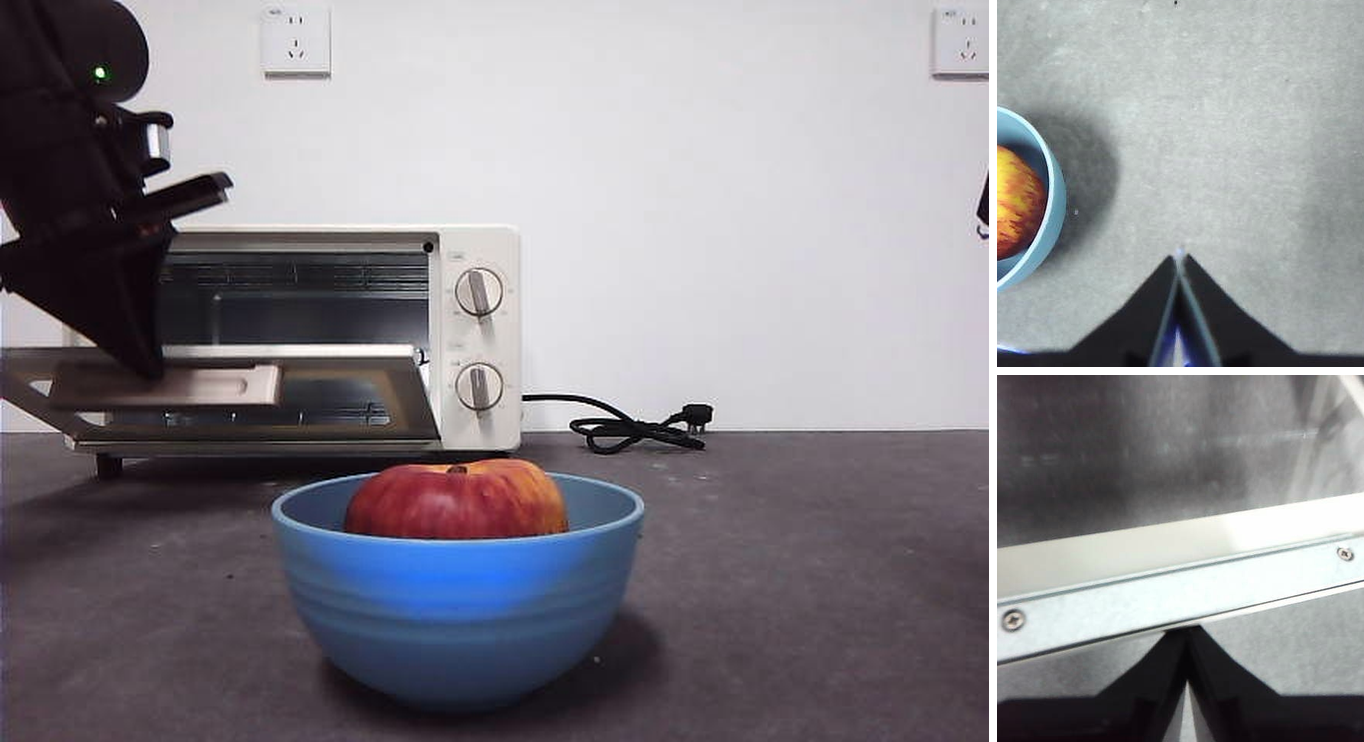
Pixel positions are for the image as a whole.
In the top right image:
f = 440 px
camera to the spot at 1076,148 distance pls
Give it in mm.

316 mm

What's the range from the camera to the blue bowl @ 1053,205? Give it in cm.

25.7 cm

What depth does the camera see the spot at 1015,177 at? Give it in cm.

26.0 cm

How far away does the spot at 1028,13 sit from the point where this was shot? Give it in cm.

35.5 cm

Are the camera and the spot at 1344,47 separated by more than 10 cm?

yep

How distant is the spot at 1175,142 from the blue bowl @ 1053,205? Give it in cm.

9.2 cm

